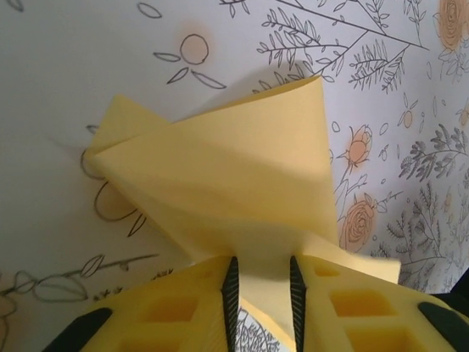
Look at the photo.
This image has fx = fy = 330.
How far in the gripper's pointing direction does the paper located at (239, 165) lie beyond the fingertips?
0.8 inches.
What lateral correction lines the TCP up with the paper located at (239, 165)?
Left by 0.3 inches.
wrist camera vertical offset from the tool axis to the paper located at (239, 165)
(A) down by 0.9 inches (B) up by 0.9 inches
(B) up by 0.9 inches
